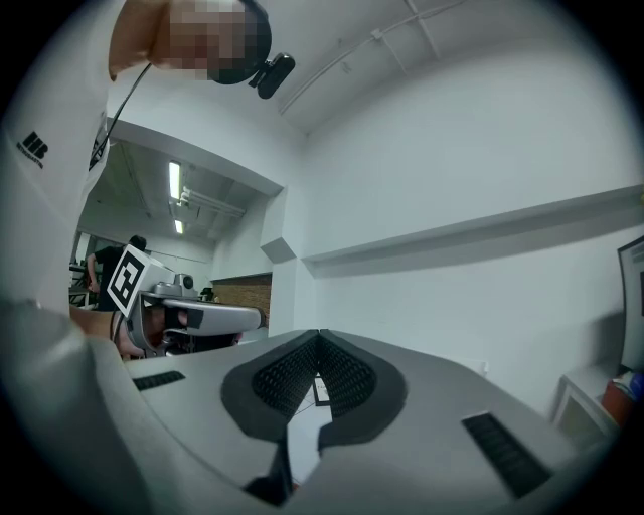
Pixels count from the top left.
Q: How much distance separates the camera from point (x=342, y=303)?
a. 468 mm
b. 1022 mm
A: b.
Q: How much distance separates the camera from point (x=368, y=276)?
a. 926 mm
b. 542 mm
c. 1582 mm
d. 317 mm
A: a.
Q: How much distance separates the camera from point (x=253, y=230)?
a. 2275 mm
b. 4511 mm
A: a.
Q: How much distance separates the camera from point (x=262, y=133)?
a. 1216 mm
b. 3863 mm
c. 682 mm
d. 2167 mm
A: a.
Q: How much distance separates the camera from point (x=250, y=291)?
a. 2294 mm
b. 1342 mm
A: a.
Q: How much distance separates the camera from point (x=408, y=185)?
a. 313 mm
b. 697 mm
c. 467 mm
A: b.
